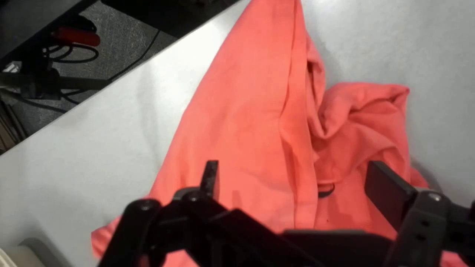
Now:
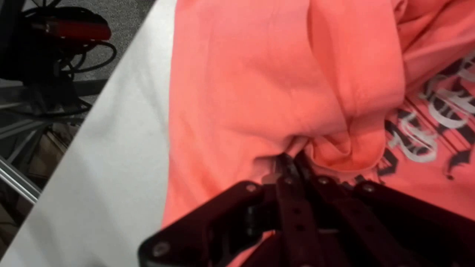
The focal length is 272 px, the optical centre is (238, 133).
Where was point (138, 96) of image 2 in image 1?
[118, 110]
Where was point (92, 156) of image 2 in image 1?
[62, 141]
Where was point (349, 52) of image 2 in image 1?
[255, 133]
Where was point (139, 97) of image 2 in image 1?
[118, 111]
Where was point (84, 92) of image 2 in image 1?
[65, 87]
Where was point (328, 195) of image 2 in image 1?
on the gripper
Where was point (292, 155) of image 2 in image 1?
moved
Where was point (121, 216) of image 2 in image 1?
[72, 193]
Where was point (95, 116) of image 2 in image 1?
[76, 113]
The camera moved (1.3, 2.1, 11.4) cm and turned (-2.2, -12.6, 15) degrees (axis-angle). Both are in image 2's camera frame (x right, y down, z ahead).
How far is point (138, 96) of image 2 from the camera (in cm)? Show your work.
Match in image 1: (118, 110)
Lens distortion: small
Without the rotation = (118, 110) rotated by (2.2, 12.6, -15) degrees = (180, 124)
Shift in x = 180 − 138 = 42 px
Pixels from centre = 180 − 238 = -58 px
Depth = (focal length × move right − pixels from centre × move ahead) ÷ shift = (272 × 1.3 − (-58) × 11.4) ÷ 42 = (353.6 − (-661.2)) ÷ 42 = 1014.8 ÷ 42 = 24.2 cm
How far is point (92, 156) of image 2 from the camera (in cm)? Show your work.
Match in image 1: (62, 141)
Lens distortion: small
Without the rotation = (62, 141) rotated by (2.2, 12.6, -15) degrees = (143, 164)
Shift in x = 143 − 92 = 51 px
Pixels from centre = 143 − 238 = -95 px
Depth = (focal length × move right − pixels from centre × move ahead) ÷ shift = (272 × 1.3 − (-95) × 11.4) ÷ 51 = (353.6 − (-1083)) ÷ 51 = 1436.6 ÷ 51 = 28.2 cm
